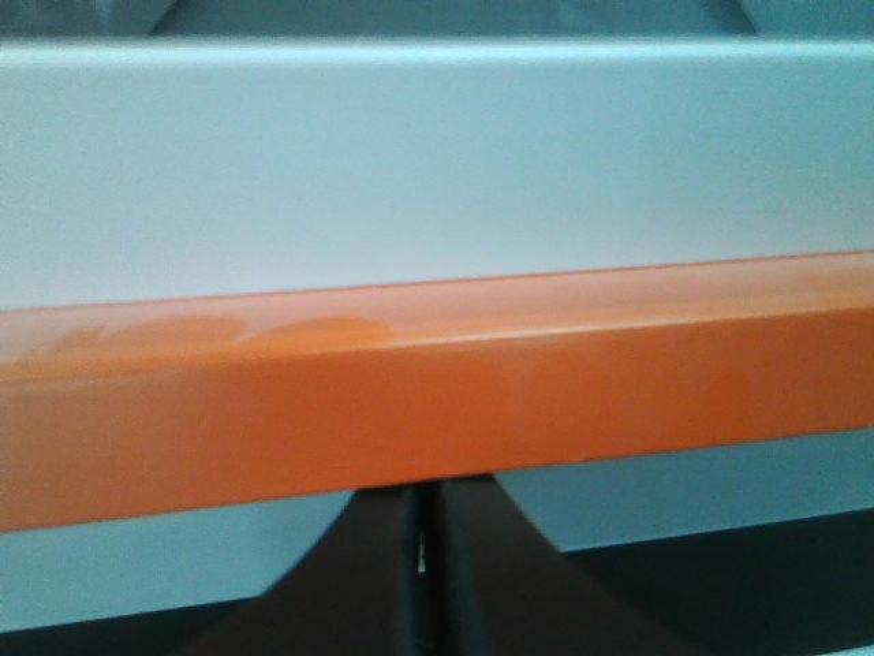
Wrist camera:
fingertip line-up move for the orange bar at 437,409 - 0.001 m to the right, 0.027 m up
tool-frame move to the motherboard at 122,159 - not in view
